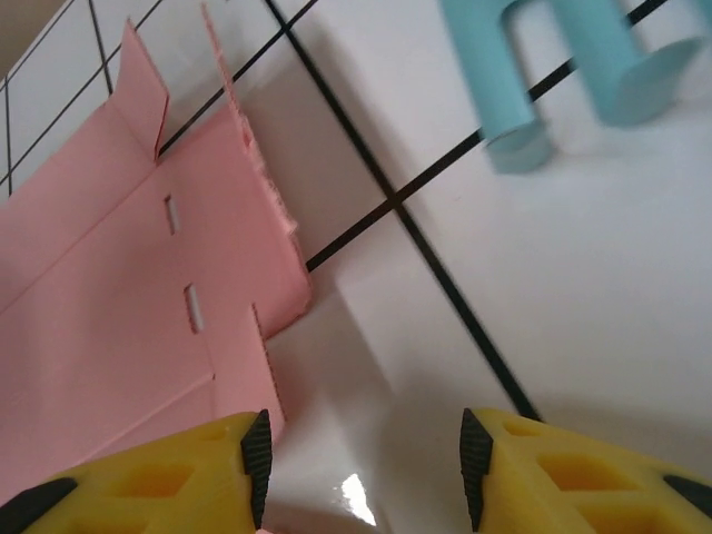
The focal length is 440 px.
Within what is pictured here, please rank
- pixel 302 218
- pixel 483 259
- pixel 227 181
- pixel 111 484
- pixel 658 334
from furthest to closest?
1. pixel 227 181
2. pixel 302 218
3. pixel 483 259
4. pixel 658 334
5. pixel 111 484

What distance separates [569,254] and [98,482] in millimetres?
102

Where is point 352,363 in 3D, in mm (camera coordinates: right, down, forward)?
(-1, 26, 123)

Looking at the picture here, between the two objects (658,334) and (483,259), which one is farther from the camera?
(483,259)

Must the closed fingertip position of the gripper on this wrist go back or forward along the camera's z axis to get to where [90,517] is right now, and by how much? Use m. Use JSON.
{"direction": "back", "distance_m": 0.035}

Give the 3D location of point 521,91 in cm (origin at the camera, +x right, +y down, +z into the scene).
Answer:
(4.3, -4.7, 11.4)

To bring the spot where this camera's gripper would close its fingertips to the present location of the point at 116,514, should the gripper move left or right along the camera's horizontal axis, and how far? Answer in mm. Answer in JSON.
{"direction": "left", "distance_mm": 34}

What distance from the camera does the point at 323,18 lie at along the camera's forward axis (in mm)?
167

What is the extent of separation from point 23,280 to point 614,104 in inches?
10.56

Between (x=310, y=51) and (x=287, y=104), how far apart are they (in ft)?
0.073

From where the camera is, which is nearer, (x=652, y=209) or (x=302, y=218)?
(x=652, y=209)

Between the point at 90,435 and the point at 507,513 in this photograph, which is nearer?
the point at 507,513

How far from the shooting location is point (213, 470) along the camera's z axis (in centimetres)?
6.6

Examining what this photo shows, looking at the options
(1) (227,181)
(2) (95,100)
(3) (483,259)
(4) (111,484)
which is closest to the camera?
(4) (111,484)

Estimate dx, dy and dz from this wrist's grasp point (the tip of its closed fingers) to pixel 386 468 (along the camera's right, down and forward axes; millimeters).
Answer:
(6, 16, 18)

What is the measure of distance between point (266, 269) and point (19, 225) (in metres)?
0.165

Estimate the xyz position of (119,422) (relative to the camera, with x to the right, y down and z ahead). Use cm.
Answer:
(-8.9, 5.7, 16.4)

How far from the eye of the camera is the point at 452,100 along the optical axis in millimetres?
129

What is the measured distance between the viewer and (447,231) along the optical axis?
0.119 meters

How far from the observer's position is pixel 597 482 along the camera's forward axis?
0.068 meters

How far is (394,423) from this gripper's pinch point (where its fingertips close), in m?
0.022

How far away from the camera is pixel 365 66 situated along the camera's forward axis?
15.0 cm

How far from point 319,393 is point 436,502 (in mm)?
42

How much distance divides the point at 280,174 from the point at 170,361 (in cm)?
7.8

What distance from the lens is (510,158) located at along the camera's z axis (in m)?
0.115

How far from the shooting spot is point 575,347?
0.318ft

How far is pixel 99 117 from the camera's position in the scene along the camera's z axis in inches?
8.01
